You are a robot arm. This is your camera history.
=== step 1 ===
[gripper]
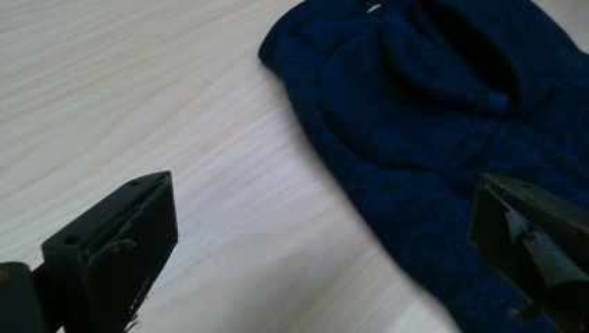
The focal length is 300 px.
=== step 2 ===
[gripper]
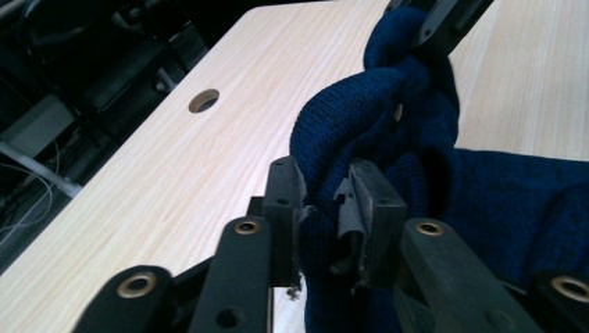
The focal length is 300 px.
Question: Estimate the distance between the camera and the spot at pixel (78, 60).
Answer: About 106.5 centimeters.

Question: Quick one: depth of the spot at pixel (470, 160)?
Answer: About 23.6 centimeters.

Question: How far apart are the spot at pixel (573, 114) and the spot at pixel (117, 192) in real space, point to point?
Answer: About 46.6 centimeters.

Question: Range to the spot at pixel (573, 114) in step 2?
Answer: About 24.0 centimeters.

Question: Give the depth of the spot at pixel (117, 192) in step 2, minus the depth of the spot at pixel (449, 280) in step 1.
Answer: 23.4 centimeters.

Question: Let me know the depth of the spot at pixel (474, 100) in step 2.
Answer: About 28.0 centimeters.

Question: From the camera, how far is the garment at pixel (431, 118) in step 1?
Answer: About 16.0 centimeters.

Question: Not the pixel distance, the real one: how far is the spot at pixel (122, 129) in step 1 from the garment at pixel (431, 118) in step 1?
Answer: About 17.2 centimeters.

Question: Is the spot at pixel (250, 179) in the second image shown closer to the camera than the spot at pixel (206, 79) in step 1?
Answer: No.

